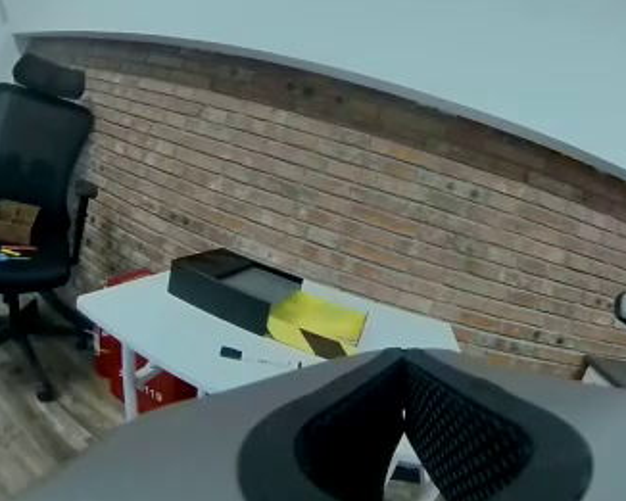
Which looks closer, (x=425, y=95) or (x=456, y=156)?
(x=425, y=95)

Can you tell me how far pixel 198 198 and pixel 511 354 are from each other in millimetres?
1280

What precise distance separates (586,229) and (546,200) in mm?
199

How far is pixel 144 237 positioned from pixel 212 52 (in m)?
0.785

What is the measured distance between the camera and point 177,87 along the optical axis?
108.1 centimetres

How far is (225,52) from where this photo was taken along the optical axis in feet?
3.062

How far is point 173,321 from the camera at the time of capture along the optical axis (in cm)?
57.5

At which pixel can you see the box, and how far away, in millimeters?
(229, 283), 675 millimeters

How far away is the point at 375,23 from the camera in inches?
27.45

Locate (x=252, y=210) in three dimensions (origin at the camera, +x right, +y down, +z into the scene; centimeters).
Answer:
(-21.6, -13.9, 104.4)

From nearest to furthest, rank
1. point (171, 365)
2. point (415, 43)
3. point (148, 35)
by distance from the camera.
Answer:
point (171, 365) → point (415, 43) → point (148, 35)

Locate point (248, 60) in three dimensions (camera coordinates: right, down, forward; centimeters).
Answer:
(-27.6, -69.5, 97.6)

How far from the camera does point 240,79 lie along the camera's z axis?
995 millimetres

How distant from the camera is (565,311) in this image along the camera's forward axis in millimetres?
775

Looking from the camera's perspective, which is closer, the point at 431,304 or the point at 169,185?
the point at 431,304

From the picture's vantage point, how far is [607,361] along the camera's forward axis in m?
0.708

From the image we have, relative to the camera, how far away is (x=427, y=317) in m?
0.920

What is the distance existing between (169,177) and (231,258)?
57.8 cm
